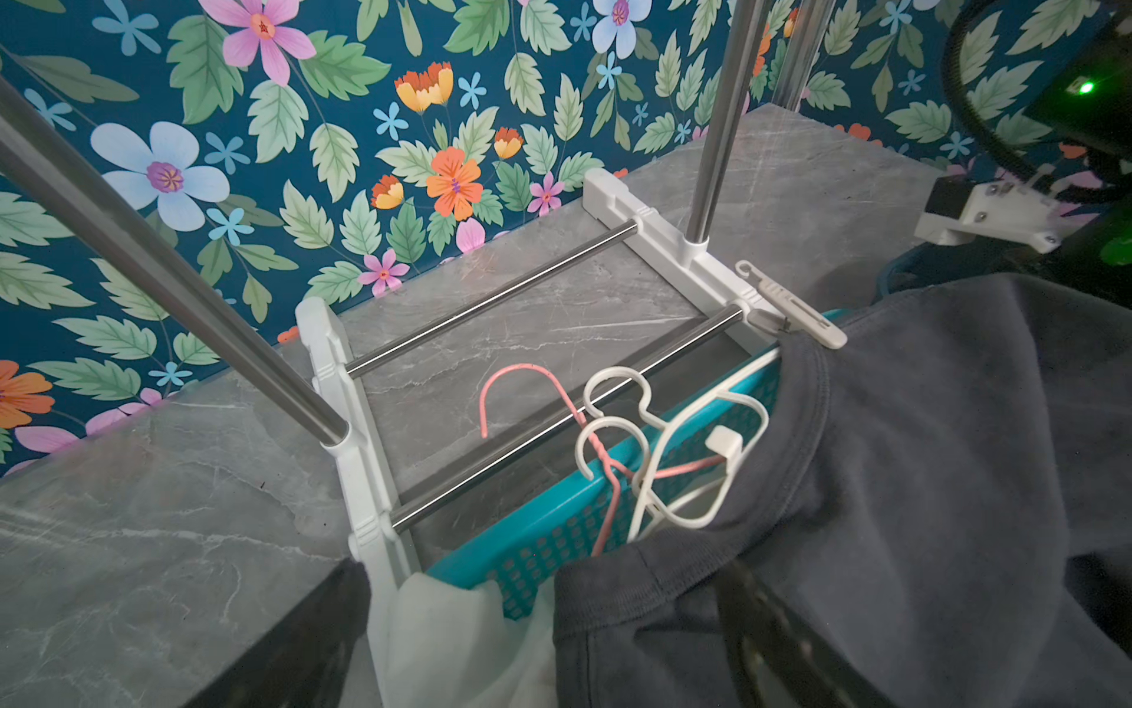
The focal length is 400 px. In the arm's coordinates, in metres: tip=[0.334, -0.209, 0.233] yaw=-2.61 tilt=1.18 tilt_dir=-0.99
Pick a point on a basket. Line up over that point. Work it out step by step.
Basket: at (548, 534)
Where the gripper would land: (567, 630)
Error right in the picture ~ -0.013 m
Error up in the picture ~ 0.051 m
Picture right, in the arm's axes = (cos(yaw), sin(yaw)) = (cos(-2.61), sin(-2.61)) = (-0.862, -0.507)
Picture up, in the arm's axes = (-sin(yaw), cos(yaw)) = (0.507, -0.862)
Move = error right * picture right + error up * picture up = -0.013 * (-0.862, -0.507) + 0.051 * (0.507, -0.862) = (0.037, -0.037) m
Target = tip + move = (0.334, -0.209) + (0.037, -0.037) = (0.371, -0.246) m
Length of the move = sqrt(0.037**2 + (-0.037)**2) = 0.052 m
Lined up to begin with (within 0.02 m)? 0.052 >= 0.02, so no
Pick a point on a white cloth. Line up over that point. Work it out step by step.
White cloth: at (469, 657)
Where the gripper would land: (567, 630)
Error right in the picture ~ -0.049 m
Error up in the picture ~ -0.004 m
Picture right, in the arm's axes = (cos(yaw), sin(yaw)) = (cos(-2.61), sin(-2.61)) = (-0.862, -0.507)
Picture up, in the arm's axes = (-sin(yaw), cos(yaw)) = (0.507, -0.862)
Move = error right * picture right + error up * picture up = -0.049 * (-0.862, -0.507) + (-0.004) * (0.507, -0.862) = (0.040, 0.028) m
Target = tip + move = (0.334, -0.209) + (0.040, 0.028) = (0.374, -0.181) m
Length of the move = sqrt(0.040**2 + 0.028**2) = 0.049 m
Lined up to begin with (within 0.02 m)? 0.049 >= 0.02, so no
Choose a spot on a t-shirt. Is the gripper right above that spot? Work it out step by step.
T-shirt: at (933, 480)
Where the gripper would land: (567, 630)
Error right in the picture ~ 0.160 m
Error up in the picture ~ 0.049 m
Picture right, in the arm's axes = (cos(yaw), sin(yaw)) = (cos(-2.61), sin(-2.61)) = (-0.862, -0.507)
Picture up, in the arm's axes = (-sin(yaw), cos(yaw)) = (0.507, -0.862)
Move = error right * picture right + error up * picture up = 0.160 * (-0.862, -0.507) + 0.049 * (0.507, -0.862) = (-0.113, -0.123) m
Target = tip + move = (0.334, -0.209) + (-0.113, -0.123) = (0.221, -0.332) m
Length of the move = sqrt((-0.113)**2 + (-0.123)**2) = 0.167 m
Lined up (within 0.02 m)? 0.167 >= 0.02, so no
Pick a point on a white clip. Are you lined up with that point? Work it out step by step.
White clip: at (799, 315)
Where the gripper would land: (567, 630)
Error right in the picture ~ 0.148 m
Error up in the picture ~ 0.153 m
Picture right, in the arm's axes = (cos(yaw), sin(yaw)) = (cos(-2.61), sin(-2.61)) = (-0.862, -0.507)
Picture up, in the arm's axes = (-sin(yaw), cos(yaw)) = (0.507, -0.862)
Move = error right * picture right + error up * picture up = 0.148 * (-0.862, -0.507) + 0.153 * (0.507, -0.862) = (-0.050, -0.207) m
Target = tip + move = (0.334, -0.209) + (-0.050, -0.207) = (0.284, -0.416) m
Length of the move = sqrt((-0.050)**2 + (-0.207)**2) = 0.213 m
Lined up (within 0.02 m)? 0.213 >= 0.02, so no
